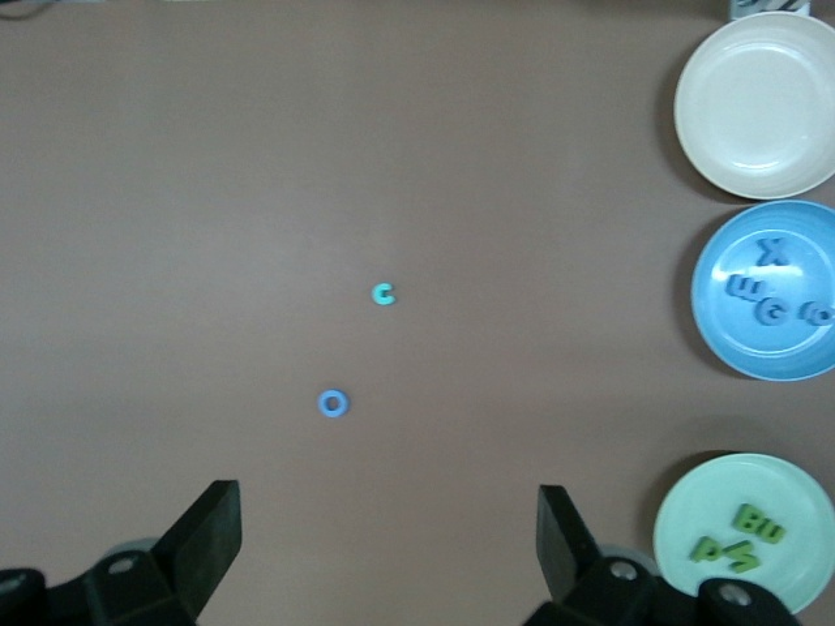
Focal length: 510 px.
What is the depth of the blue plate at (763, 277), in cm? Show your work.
True span ≈ 19.4 cm
Opposite edges: (763, 204), (763, 378)
Apparent span = 378 - 204 = 174 px
Distance from the camera = focal length × true span / apparent span = 510 × 19.4 / 174 = 56.9 cm
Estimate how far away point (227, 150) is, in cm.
59.9
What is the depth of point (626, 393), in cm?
58.6
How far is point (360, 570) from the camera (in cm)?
61.4
